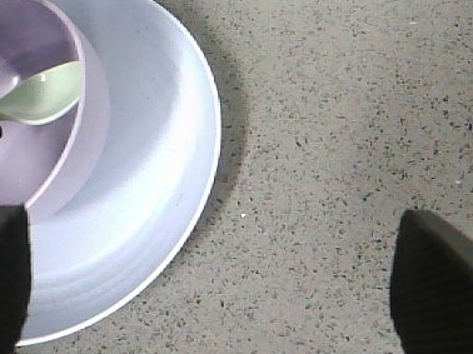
Input: In a list sorted by increasing x-coordinate, would an object exactly at the image centre come before or after the bowl at (10,36)?
Output: After
Input: Hit the bowl at (10,36) sideways toward the farthest side edge of the frame. Which way is that, left or right?
Output: Right
Input: Were the plate at (110,242) exchanged with an item placed at the very middle of the picture, in which direction, left or right, would the item be carried?
Output: Left
Input: Is the pixel column number of the plate at (110,242) lower than that of the image's centre column?
Output: Yes
